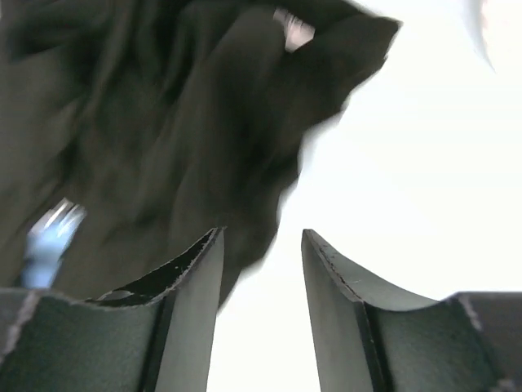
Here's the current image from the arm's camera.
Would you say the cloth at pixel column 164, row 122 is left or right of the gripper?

Left.

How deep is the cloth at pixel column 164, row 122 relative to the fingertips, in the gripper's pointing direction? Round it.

Approx. 9 centimetres.

